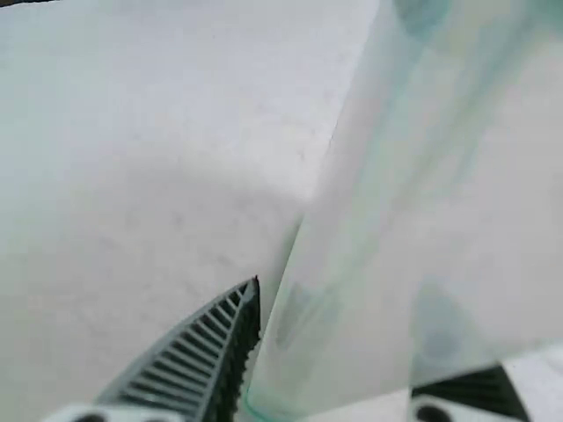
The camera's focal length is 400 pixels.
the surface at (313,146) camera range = 0.230 meters.
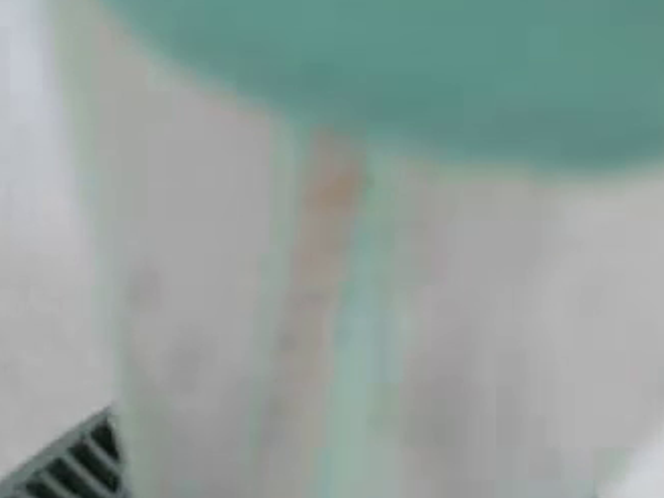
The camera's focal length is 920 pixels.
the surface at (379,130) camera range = 0.161 meters.
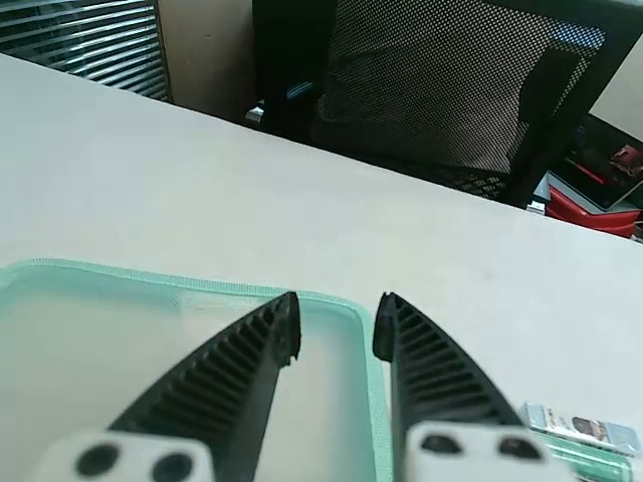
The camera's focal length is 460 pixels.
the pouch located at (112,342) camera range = 0.244 meters.
